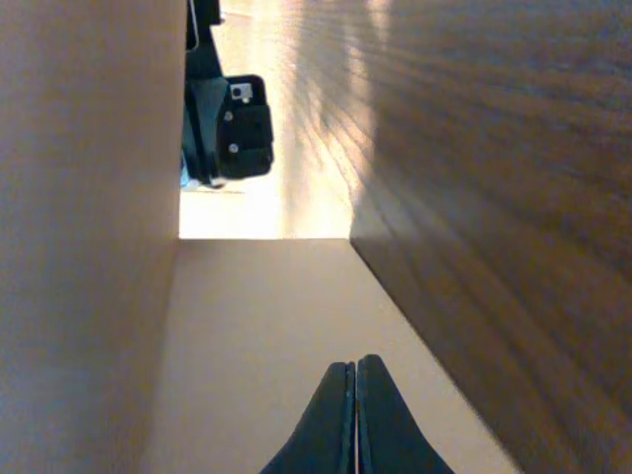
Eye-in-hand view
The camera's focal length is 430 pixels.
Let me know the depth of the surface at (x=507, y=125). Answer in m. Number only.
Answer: 0.118
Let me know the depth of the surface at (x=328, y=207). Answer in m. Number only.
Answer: 0.305
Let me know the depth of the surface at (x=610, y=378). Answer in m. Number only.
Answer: 0.088
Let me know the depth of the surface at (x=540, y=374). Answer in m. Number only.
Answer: 0.108
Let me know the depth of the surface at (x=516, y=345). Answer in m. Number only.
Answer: 0.117
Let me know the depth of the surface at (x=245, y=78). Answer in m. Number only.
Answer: 0.293
